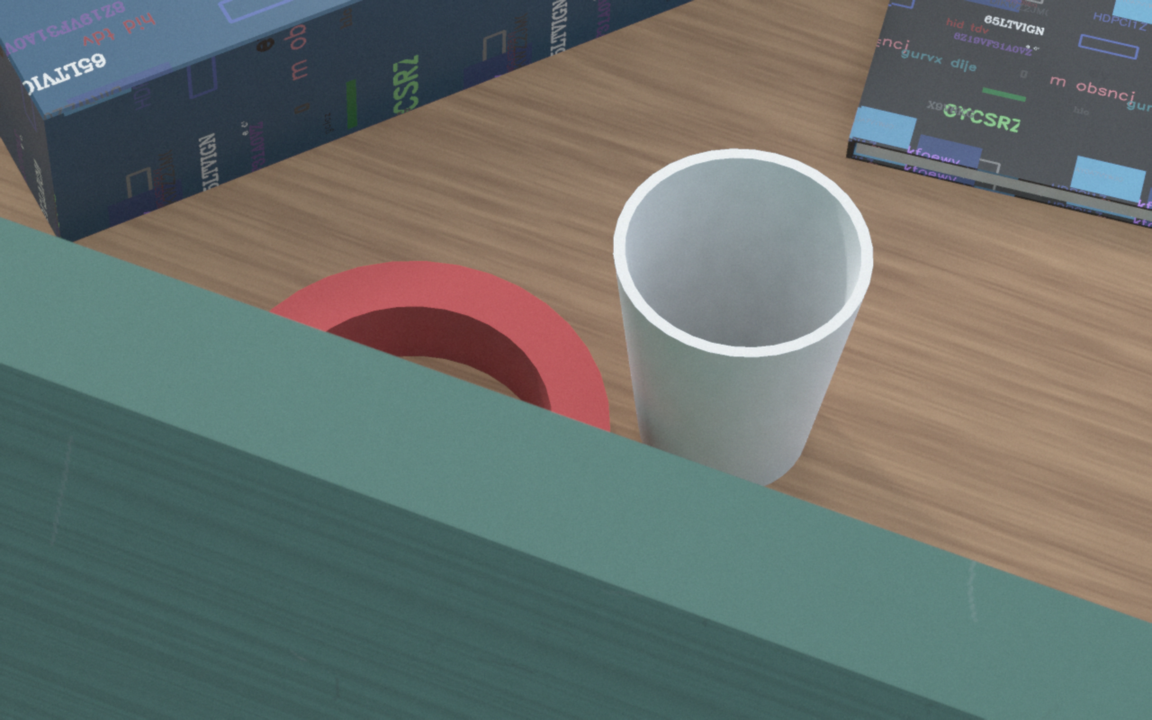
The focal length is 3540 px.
How much distance separates the camera from the spot at (921,46)?
Answer:
Approximately 106.2 centimetres.
Range to the cup at pixel (741,287)?
Answer:
Roughly 98.0 centimetres.
Does the gap between the lens and the spot at (508,347) exceed 200 centimetres? Return a boolean.
Answer:
false
how far away is the spot at (319,114) from the camera in this shot
Answer:
Roughly 103.1 centimetres.
